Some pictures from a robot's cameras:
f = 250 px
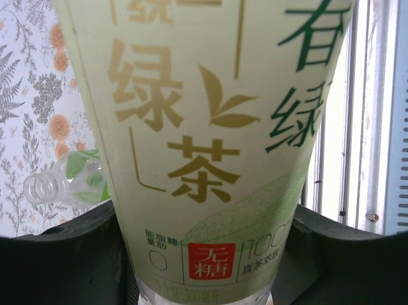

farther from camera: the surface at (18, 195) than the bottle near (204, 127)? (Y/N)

Y.

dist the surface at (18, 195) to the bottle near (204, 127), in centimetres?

52.5 cm.

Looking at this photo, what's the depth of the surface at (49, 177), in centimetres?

23.7 cm.

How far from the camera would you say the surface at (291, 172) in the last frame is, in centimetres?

6.1 cm.

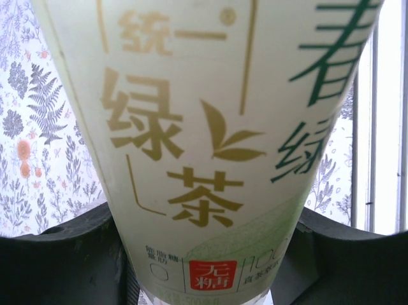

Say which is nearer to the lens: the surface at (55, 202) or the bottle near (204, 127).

The bottle near (204, 127).

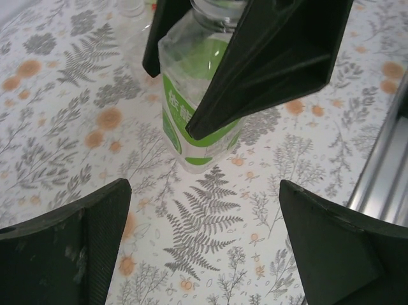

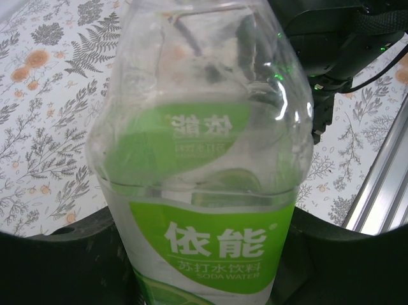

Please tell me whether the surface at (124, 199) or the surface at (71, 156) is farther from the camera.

The surface at (71, 156).

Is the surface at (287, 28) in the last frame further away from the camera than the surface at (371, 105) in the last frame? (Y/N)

N.

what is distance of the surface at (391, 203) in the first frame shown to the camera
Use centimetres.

29.2 cm.

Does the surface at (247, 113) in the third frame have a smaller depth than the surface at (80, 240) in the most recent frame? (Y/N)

N.

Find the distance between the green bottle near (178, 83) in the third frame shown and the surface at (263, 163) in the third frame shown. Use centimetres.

26.6 cm.

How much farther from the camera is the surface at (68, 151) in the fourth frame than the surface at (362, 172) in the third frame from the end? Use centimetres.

9.6 cm.

